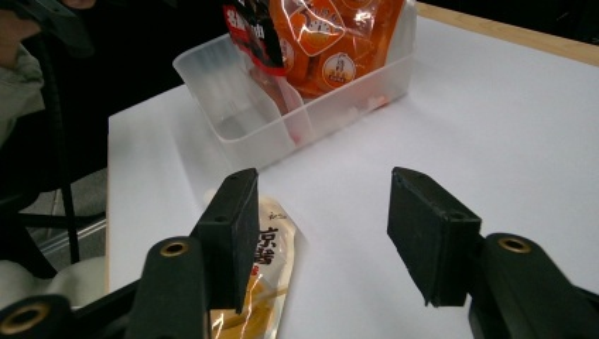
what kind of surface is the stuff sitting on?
A white tabletop
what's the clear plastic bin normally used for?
Storing and organizing small items
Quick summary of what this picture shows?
A black two-jaw gripper is over a small yellow and white food packet, with a translucent bin holding orange and dark red packages behind it.
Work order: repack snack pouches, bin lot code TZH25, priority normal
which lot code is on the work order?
TZH25
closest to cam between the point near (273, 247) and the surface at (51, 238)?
Pretty sure it's the point near (273, 247).
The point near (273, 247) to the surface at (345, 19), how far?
I get 237 mm.
